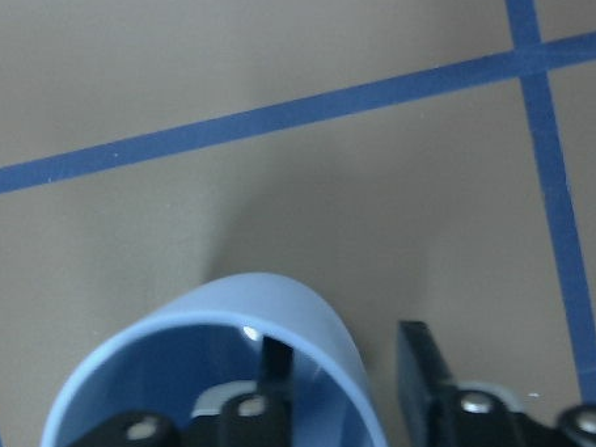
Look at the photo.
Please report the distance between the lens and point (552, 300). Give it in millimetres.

228 millimetres

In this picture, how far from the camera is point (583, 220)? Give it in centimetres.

22.3 centimetres

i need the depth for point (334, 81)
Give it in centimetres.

22.6 centimetres

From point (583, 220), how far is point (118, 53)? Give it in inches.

7.2 inches

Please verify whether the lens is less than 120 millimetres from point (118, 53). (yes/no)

No

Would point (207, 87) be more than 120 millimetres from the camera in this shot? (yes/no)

Yes

